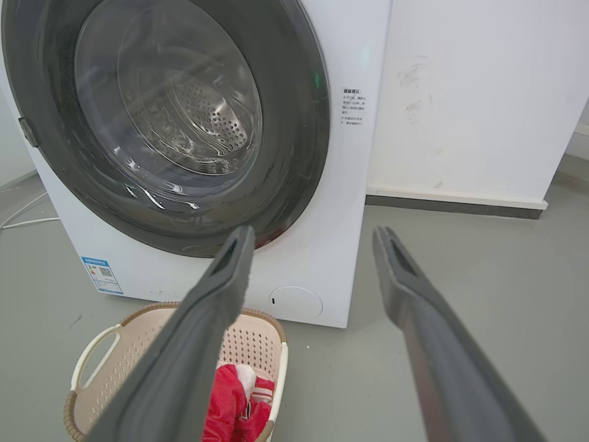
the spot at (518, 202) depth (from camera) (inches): 40.2
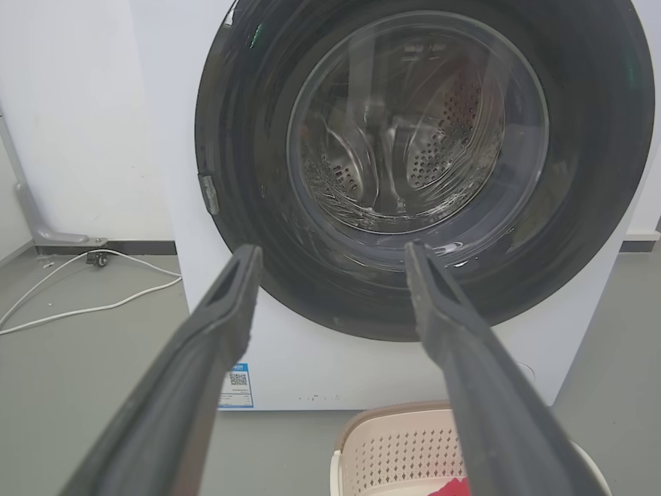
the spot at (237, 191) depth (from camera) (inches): 16.7
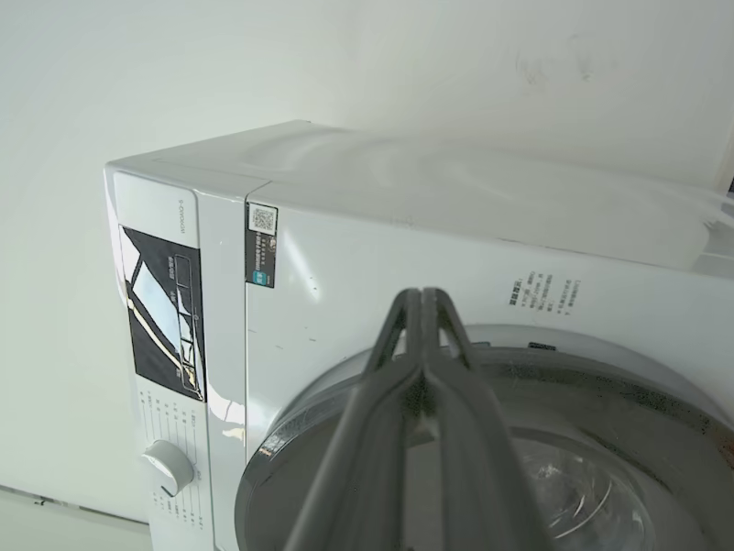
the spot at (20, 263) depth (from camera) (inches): 46.6
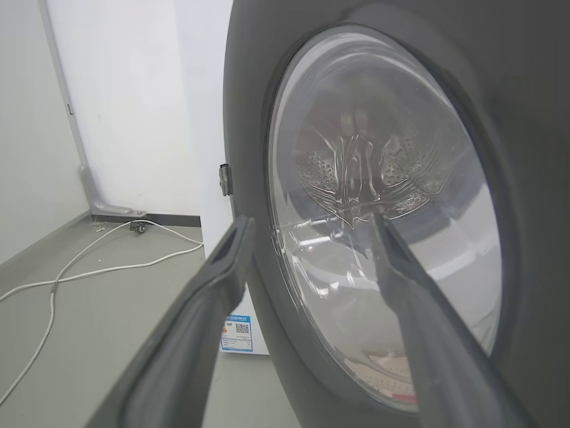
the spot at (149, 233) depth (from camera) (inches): 47.2
